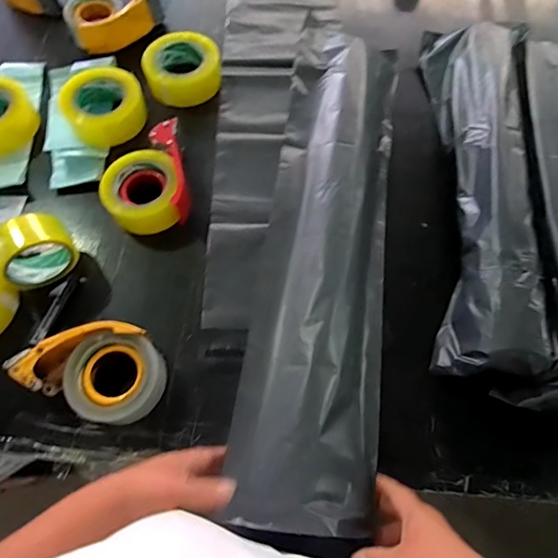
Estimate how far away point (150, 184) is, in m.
0.66
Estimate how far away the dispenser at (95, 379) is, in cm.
56.2
